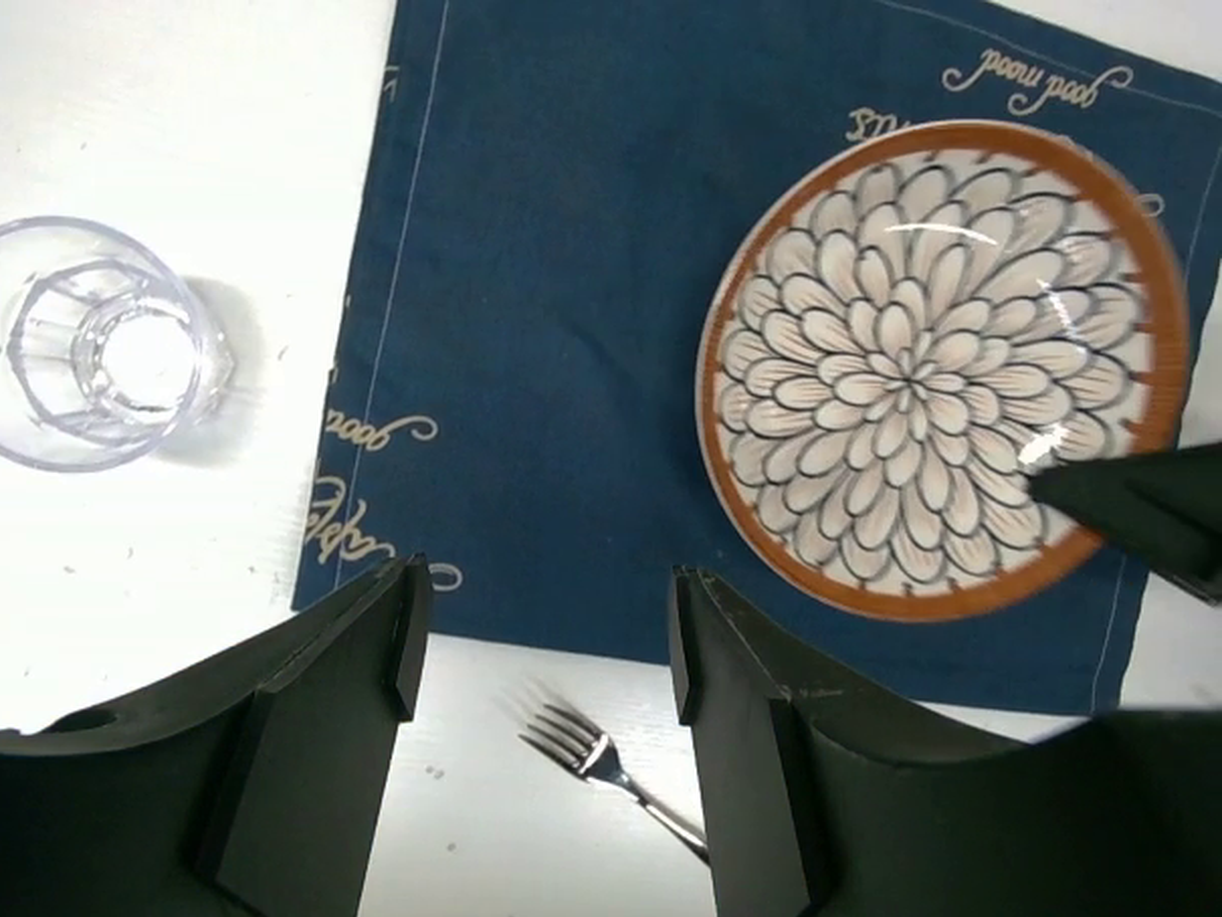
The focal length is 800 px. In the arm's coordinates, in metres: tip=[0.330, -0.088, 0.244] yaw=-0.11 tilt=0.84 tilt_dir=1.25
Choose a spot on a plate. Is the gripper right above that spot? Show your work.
Plate: pixel (950, 318)
Going straight down, the gripper lands at: (453, 495)
Error right in the image ≈ 0.209 m
Error up in the image ≈ 0.080 m
Image right, in the arm's axes = (cos(yaw), sin(yaw)) = (cos(-0.11), sin(-0.11)) = (0.994, -0.110)
Image up, in the arm's axes = (-sin(yaw), cos(yaw)) = (0.110, 0.994)
Move = error right × image right + error up × image up = 0.209 × (0.994, -0.110) + 0.080 × (0.110, 0.994) = (0.217, 0.057) m
New position = tip + move = (0.330, -0.088) + (0.217, 0.057) = (0.547, -0.031) m
Distance to move = √(0.217² + 0.057²) = 0.224 m
Lined up (within 0.02 m)? 0.224 ≥ 0.02, so no
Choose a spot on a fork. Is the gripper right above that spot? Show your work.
Fork: pixel (560, 732)
Going straight down, the gripper lands at: (453, 495)
Error right in the image ≈ 0.054 m
Error up in the image ≈ -0.122 m
Image right, in the arm's axes = (cos(yaw), sin(yaw)) = (cos(-0.11), sin(-0.11)) = (0.994, -0.110)
Image up, in the arm's axes = (-sin(yaw), cos(yaw)) = (0.110, 0.994)
Move = error right × image right + error up × image up = 0.054 × (0.994, -0.110) + (-0.122) × (0.110, 0.994) = (0.040, -0.127) m
New position = tip + move = (0.330, -0.088) + (0.040, -0.127) = (0.370, -0.215) m
Distance to move = √(0.040² + (-0.127)²) = 0.133 m
Lined up (within 0.02 m)? 0.133 ≥ 0.02, so no
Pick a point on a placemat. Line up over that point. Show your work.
Placemat: pixel (578, 162)
Going straight down, the gripper lands at: (453, 495)
Error right in the image ≈ 0.057 m
Error up in the image ≈ 0.156 m
Image right, in the arm's axes = (cos(yaw), sin(yaw)) = (cos(-0.11), sin(-0.11)) = (0.994, -0.110)
Image up, in the arm's axes = (-sin(yaw), cos(yaw)) = (0.110, 0.994)
Move = error right × image right + error up × image up = 0.057 × (0.994, -0.110) + 0.156 × (0.110, 0.994) = (0.074, 0.149) m
New position = tip + move = (0.330, -0.088) + (0.074, 0.149) = (0.404, 0.061) m
Distance to move = √(0.074² + 0.149²) = 0.166 m
Lined up already (within 0.02 m)? 0.166 ≥ 0.02, so no
